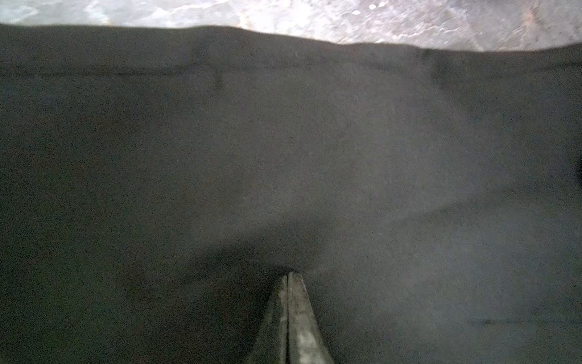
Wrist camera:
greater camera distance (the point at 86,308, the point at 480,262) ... the point at 480,262
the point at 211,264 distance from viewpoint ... 9.3 centimetres
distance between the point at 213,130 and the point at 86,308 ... 8.5 centimetres
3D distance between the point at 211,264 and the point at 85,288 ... 4.9 centimetres
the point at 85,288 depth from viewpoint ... 8.4 centimetres
